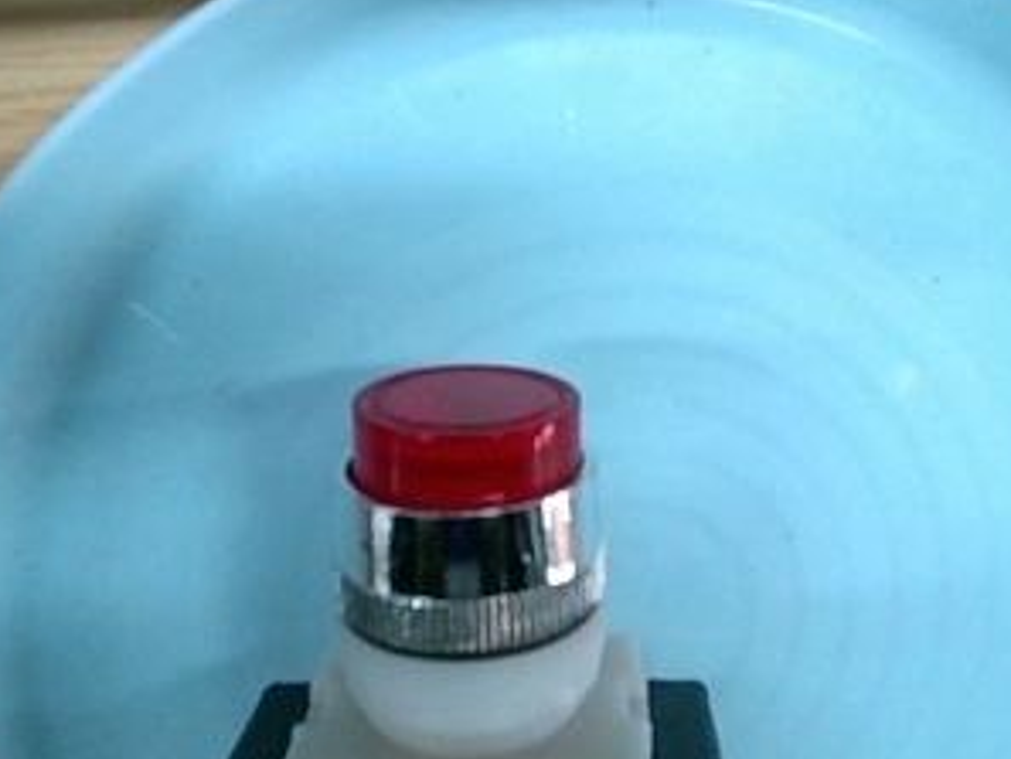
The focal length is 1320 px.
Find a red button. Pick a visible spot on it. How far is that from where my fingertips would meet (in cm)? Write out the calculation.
Where the fingertips would meet: pixel (486, 758), depth: about 16.4 cm
Red button: pixel (447, 433), depth: about 12.9 cm
Forward = object depth - fingertip depth = 12.9 - 16.4 = -3.5 cm
Right of the fingertips: about -0.2 cm
Down from the fingertips: about -4.5 cm
Distance = sqrt(forward^2 + right^2 + down^2) = sqrt((-3.5)^2 + (-0.2)^2 + (-4.5)^2) = 5.7 cm
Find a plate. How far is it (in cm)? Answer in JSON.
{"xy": [934, 328], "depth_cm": 17.4}
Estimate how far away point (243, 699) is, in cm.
16.5
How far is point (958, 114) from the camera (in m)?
0.166
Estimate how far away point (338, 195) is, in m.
0.157
